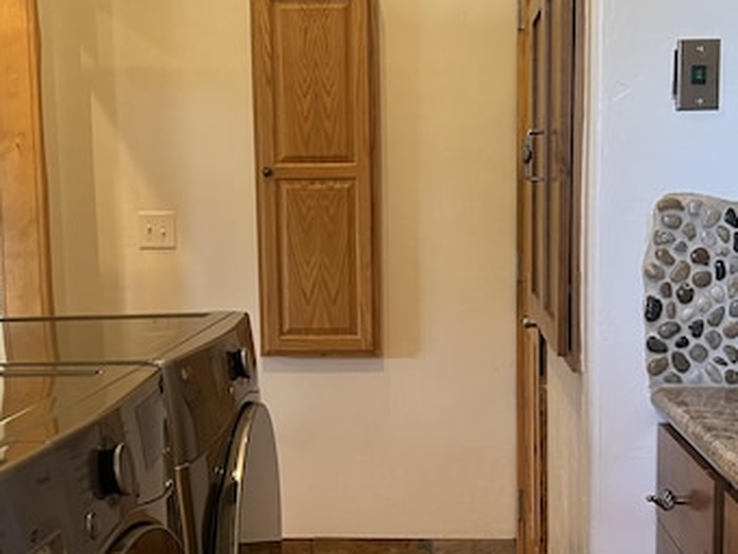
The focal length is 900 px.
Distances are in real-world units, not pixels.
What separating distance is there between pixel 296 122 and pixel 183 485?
70.4 inches

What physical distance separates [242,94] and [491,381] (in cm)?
123

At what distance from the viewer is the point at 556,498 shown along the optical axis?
1987 mm

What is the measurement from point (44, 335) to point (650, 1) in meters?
1.17

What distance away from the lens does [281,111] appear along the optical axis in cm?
283

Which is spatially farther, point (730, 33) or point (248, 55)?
point (248, 55)

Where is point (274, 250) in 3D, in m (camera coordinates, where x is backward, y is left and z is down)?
(-2.85, 0.30, -0.08)

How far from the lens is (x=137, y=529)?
100cm

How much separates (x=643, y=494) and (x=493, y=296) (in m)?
1.51

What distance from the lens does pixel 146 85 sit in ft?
9.66

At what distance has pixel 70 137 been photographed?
9.70 ft

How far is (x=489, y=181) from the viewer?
114 inches

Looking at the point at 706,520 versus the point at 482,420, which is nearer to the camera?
the point at 706,520

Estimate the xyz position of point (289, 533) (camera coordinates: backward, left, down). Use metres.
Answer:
(-3.01, 0.27, 0.87)

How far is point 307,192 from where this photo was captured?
284 centimetres

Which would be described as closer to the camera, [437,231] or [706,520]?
[706,520]

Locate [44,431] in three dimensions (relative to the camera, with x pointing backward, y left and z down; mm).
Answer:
(-887, 319, 152)

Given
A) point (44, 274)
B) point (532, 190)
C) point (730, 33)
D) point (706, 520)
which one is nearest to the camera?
point (706, 520)

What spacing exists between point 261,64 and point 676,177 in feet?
5.57

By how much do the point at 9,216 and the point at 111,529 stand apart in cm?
209

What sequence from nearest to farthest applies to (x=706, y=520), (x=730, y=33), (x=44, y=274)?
(x=706, y=520)
(x=730, y=33)
(x=44, y=274)

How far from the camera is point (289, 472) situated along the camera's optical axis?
9.81ft

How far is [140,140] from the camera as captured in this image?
2.96m
